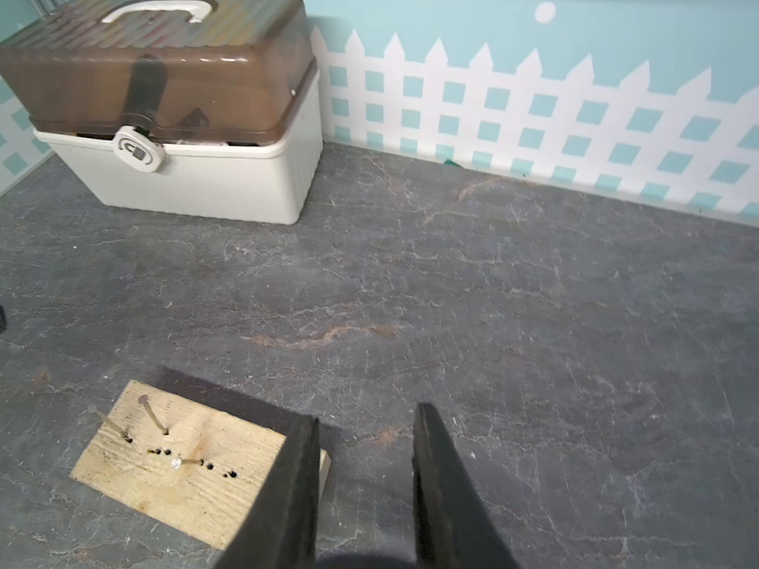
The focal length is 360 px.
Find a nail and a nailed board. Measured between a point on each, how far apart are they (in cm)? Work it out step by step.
Nail: at (144, 399), depth: about 33.3 cm
Nailed board: at (201, 499), depth: about 28.6 cm
Difference in the image plane: about 9.1 cm
Depth difference = 33.3 - 28.6 = 4.7 cm
Distance = sqrt(difference in the image plane^2 + depth difference^2) = sqrt(9.1^2 + 4.7^2) = 10.2 cm
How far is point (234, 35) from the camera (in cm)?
35.6
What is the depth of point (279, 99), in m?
0.38
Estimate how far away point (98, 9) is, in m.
0.44
